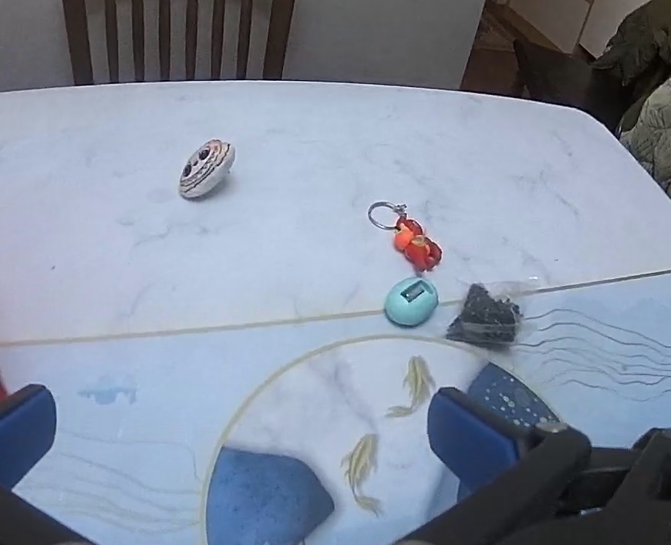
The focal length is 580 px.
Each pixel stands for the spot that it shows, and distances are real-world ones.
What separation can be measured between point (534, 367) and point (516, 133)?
317mm

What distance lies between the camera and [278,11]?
1.043 meters

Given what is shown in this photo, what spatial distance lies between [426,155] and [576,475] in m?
0.486

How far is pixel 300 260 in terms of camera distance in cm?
42.9

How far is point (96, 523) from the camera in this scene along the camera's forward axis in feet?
0.887

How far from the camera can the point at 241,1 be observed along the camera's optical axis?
41.18 inches

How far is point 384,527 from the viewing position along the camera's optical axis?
305 mm

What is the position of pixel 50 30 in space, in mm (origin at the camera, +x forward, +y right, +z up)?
(1047, -597, 525)

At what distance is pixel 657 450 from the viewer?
9.2 centimetres

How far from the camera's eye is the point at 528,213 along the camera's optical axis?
52.5cm

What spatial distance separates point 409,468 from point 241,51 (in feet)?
3.281

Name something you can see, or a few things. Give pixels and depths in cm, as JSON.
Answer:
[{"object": "teal egg-shaped gadget", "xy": [410, 301], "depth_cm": 39.8}, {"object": "orange keychain", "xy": [416, 247], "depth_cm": 44.3}, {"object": "worktop", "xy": [119, 164], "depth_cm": 46.3}, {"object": "striped pebble-like toy", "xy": [208, 169], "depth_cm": 43.0}]

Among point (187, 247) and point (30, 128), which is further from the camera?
point (30, 128)

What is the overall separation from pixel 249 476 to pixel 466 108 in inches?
19.17

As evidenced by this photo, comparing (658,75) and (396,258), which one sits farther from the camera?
(658,75)

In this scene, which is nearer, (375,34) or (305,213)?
(305,213)

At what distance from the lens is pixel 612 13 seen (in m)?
2.248

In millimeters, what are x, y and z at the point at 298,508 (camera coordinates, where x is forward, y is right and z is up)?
(303, -18, -132)
